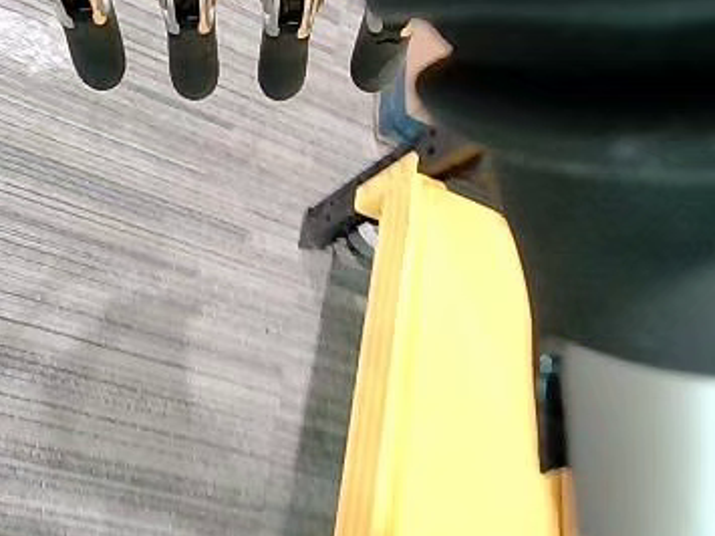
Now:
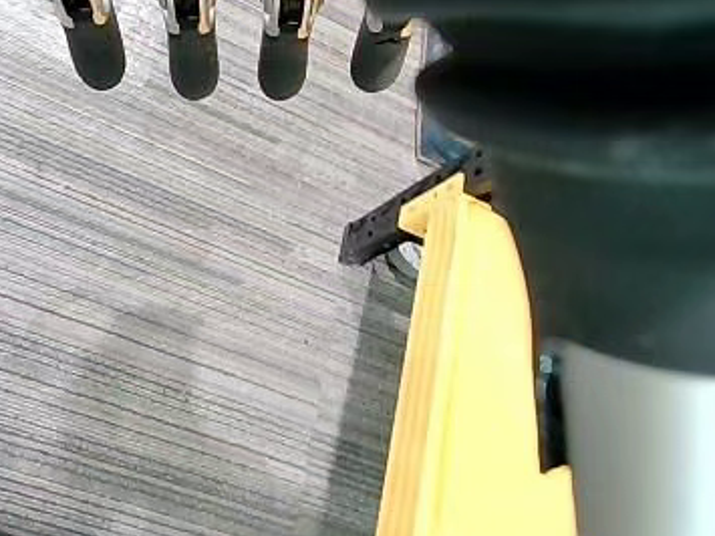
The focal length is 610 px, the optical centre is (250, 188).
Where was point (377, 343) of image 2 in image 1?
[339, 328]
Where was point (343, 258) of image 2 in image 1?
[303, 244]
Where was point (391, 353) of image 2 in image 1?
[354, 337]
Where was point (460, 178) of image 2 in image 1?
[413, 157]
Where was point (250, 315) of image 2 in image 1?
[207, 307]
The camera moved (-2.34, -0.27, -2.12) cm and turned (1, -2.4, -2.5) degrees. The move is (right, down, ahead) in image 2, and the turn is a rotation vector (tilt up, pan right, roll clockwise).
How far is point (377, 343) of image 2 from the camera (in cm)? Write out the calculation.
Same point in image 1: (339, 328)
Lens distortion: small
Corrected for the turn = (339, 328) rotated by (-1, 2.4, 2.5) degrees = (359, 345)
Disparity in x = 359 - 377 = -18 px
Pixels from centre = 359 - 250 = 109 px
Depth = (focal length * move right - pixels from centre * move ahead) / disparity = (610 * (-2.34) - 109 * (-2.12)) / (-18) = (-1427.4 - (-231.08)) / (-18) = -1196.32 / (-18) = 66.5 cm
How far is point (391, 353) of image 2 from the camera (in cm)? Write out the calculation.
Same point in image 1: (354, 337)
Lens distortion: small
Corrected for the turn = (354, 337) rotated by (-1, 2.4, 2.5) degrees = (374, 355)
Disparity in x = 374 - 391 = -17 px
Pixels from centre = 374 - 250 = 124 px
Depth = (focal length * move right - pixels from centre * move ahead) / disparity = (610 * (-2.34) - 124 * (-2.12)) / (-17) = (-1427.4 - (-262.88)) / (-17) = -1164.52 / (-17) = 68.5 cm
